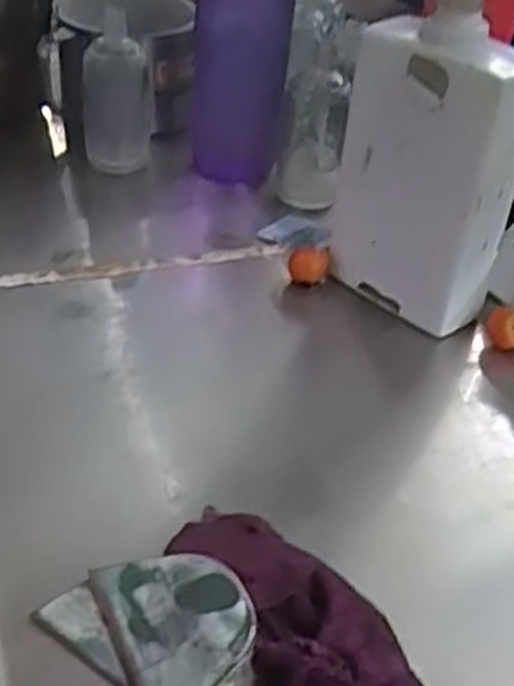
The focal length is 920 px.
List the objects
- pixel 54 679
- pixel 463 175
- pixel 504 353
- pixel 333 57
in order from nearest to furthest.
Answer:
pixel 54 679, pixel 463 175, pixel 504 353, pixel 333 57

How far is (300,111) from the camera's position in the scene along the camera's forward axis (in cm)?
75.3

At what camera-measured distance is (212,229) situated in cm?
74.7

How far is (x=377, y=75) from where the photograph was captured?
0.579m

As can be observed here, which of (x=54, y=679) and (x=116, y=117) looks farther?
(x=116, y=117)

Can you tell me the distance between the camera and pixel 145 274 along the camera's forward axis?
0.672m

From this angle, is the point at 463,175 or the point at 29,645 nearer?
the point at 29,645

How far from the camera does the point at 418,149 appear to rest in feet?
1.888

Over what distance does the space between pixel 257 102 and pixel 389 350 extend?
256 mm

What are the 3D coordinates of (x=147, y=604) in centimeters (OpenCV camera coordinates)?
(-4.8, 11.5, 39.8)

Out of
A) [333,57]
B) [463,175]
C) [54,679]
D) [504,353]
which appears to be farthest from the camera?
[333,57]

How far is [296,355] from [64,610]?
310mm

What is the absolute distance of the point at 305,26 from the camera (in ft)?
2.773

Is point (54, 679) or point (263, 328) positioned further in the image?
point (263, 328)

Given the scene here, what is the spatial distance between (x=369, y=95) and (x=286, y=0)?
0.166 metres

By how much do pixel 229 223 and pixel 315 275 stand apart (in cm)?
11.8

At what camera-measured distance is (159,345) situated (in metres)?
0.684

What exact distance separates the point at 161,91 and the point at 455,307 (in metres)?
0.353

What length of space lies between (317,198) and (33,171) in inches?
9.47

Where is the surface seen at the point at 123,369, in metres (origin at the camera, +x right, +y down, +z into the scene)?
(-0.083, 0.017, 0.566)

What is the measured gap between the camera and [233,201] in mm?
752

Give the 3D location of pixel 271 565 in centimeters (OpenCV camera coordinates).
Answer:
(0.7, 10.5, 43.0)

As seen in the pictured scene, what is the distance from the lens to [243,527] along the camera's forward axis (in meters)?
0.444
